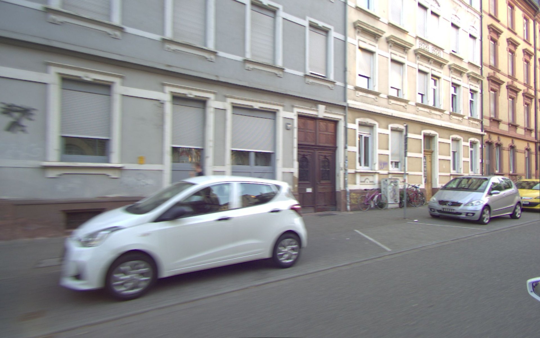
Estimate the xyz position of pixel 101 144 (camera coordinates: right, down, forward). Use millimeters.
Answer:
(-4716, -711, 7648)

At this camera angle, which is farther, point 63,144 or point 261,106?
point 261,106

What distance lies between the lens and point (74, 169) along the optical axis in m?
6.86

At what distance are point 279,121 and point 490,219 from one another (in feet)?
27.0

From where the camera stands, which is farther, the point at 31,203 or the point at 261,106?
the point at 261,106

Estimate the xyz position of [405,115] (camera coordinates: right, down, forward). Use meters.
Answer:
(6.86, -2.74, 14.21)

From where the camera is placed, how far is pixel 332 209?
37.9ft

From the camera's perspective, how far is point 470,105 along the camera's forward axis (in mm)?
19143

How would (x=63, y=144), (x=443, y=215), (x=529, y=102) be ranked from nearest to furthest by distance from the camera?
1. (x=63, y=144)
2. (x=443, y=215)
3. (x=529, y=102)

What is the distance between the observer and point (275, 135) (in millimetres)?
10082

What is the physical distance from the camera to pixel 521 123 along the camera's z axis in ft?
77.0

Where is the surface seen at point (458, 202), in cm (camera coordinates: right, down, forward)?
(634, 102, 940)

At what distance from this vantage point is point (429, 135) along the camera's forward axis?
1619 centimetres

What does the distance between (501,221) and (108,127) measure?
12675mm

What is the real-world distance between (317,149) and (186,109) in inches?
216

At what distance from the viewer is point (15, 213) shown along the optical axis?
20.4 ft

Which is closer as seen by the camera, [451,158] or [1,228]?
[1,228]

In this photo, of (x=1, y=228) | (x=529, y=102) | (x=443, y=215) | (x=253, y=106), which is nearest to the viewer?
(x=1, y=228)

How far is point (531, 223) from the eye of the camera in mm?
9159

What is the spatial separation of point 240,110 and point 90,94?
433 centimetres

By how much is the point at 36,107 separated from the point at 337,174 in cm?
999

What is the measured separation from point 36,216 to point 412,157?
15.6 meters

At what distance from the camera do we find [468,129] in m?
18.0
